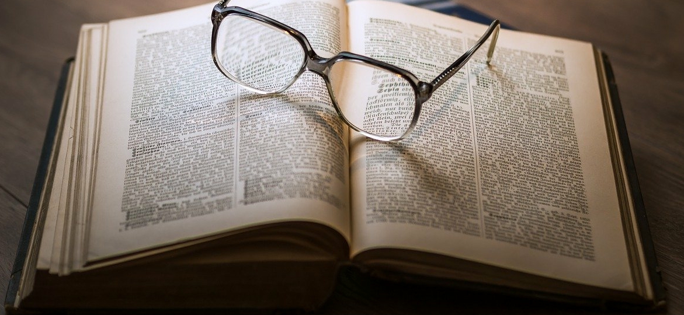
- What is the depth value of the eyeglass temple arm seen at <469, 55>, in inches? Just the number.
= 20
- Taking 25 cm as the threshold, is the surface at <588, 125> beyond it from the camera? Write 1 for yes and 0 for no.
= 1
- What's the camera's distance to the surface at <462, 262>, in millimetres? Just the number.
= 446
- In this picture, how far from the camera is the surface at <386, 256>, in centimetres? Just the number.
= 45
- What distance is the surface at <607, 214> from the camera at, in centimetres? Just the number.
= 47
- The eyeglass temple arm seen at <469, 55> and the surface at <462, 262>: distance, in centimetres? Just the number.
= 13
